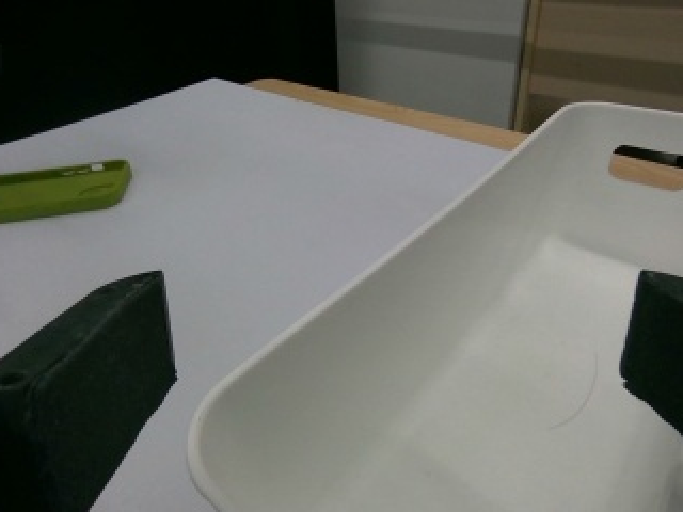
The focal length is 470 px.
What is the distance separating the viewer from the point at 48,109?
37.33 inches

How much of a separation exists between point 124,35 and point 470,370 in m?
1.095

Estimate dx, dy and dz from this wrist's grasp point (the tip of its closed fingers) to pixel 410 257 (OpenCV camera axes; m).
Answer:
(0.014, -0.006, 0.058)

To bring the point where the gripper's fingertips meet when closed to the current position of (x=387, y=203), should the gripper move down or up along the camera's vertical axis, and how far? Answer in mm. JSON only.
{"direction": "up", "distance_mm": 48}

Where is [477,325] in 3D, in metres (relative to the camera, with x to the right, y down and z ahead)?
(0.074, 0.038, 0.251)

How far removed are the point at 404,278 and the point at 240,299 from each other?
14.9 cm

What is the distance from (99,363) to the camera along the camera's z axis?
0.067m

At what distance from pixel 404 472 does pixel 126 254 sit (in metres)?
0.255

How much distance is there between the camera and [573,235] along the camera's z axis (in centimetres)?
29.8

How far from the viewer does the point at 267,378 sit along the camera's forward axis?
131 mm

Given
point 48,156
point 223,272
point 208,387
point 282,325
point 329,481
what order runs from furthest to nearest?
point 48,156, point 223,272, point 282,325, point 208,387, point 329,481

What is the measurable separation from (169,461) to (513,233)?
0.668ft

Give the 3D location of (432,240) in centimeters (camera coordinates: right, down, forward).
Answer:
(3.5, -0.6, 17.8)

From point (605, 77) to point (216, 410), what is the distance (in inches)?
59.87

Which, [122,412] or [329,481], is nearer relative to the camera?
[122,412]

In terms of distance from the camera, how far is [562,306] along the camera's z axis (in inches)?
10.30

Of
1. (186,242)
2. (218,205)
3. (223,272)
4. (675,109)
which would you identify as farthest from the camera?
(675,109)

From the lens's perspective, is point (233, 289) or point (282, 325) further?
point (233, 289)

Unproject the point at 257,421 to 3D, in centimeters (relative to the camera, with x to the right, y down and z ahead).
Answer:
(-2.4, 4.8, 13.4)

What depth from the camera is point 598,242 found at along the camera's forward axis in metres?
0.289

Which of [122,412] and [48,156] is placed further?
[48,156]

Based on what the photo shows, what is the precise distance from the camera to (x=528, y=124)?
1534 millimetres

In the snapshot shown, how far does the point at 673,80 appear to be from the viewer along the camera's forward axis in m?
1.187

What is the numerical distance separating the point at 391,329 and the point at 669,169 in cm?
39.3

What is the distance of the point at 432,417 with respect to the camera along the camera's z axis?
0.693 feet

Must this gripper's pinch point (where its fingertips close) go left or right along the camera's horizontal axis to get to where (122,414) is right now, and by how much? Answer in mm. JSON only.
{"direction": "left", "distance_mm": 46}

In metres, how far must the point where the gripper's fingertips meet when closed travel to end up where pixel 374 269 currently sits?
0.042
